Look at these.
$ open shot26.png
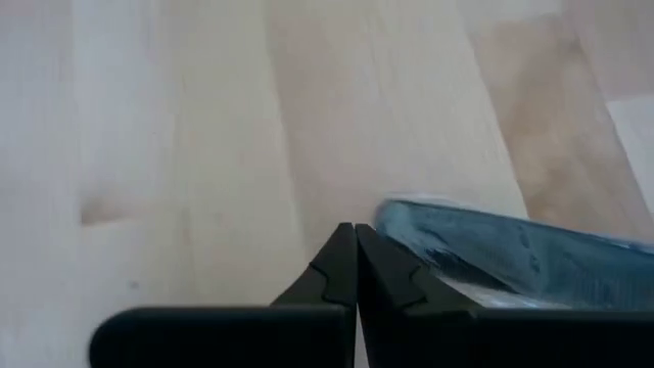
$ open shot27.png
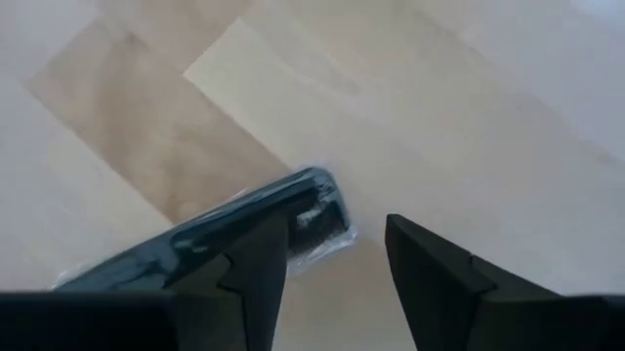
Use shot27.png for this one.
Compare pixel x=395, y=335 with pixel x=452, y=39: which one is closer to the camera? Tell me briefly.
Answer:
Measured from the camera, the closer of pixel x=395, y=335 and pixel x=452, y=39 is pixel x=395, y=335.
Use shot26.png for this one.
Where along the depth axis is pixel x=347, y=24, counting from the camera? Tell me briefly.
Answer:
Pixel x=347, y=24 sits 15.7 cm from the camera.
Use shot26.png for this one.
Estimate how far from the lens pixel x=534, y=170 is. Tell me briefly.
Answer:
The camera sees pixel x=534, y=170 at a depth of 13.8 cm.
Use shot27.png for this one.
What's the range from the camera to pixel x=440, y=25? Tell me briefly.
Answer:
In camera coordinates, pixel x=440, y=25 has a depth of 14.0 cm.
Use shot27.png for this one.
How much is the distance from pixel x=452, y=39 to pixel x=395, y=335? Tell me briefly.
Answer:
Straight-line distance, pixel x=452, y=39 to pixel x=395, y=335: 12.7 cm.
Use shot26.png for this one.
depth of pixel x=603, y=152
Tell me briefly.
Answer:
Looking through the camera, pixel x=603, y=152 is about 13.9 cm away.
